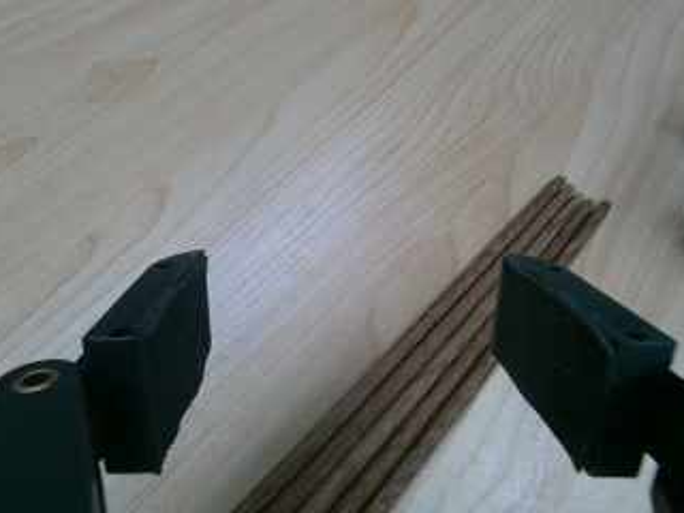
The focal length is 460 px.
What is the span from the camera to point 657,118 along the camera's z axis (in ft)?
0.817

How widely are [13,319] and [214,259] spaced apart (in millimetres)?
71

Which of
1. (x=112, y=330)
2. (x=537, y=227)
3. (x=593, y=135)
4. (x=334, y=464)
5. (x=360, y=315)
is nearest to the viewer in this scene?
(x=112, y=330)

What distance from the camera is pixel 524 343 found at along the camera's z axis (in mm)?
94

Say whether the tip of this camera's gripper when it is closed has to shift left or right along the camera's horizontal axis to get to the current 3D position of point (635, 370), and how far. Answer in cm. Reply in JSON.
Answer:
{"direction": "right", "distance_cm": 4.1}

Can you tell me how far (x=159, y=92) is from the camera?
0.206m

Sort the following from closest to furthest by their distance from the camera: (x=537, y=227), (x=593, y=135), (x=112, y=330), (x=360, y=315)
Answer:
(x=112, y=330), (x=360, y=315), (x=537, y=227), (x=593, y=135)

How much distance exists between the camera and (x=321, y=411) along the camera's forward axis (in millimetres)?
151

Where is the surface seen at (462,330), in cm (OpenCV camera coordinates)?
(4.2, 2.6, 16.8)

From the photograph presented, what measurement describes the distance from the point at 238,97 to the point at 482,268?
0.432 ft

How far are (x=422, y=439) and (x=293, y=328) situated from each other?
0.055m

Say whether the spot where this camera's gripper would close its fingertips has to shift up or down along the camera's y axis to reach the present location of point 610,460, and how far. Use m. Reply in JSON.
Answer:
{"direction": "down", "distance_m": 0.025}

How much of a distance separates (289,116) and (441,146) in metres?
0.070

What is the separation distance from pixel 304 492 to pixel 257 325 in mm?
55

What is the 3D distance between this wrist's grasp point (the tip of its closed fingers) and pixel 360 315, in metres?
0.058

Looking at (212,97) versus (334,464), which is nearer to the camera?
(334,464)

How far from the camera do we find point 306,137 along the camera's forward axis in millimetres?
205

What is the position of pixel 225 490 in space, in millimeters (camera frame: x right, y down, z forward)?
(-35, 70, 135)

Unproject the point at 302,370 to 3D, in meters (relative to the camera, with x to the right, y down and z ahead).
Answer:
(-0.014, 0.039, 0.156)

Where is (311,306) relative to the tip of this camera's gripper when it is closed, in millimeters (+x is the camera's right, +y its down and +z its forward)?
(-13, 12, 55)

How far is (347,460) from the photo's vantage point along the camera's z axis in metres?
0.141

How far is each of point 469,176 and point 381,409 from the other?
0.111 metres

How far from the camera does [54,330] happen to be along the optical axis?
149mm

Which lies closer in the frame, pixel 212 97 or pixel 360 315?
pixel 360 315

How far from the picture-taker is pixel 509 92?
9.44 inches

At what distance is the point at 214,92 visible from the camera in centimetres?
21.1

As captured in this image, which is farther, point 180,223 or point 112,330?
point 180,223
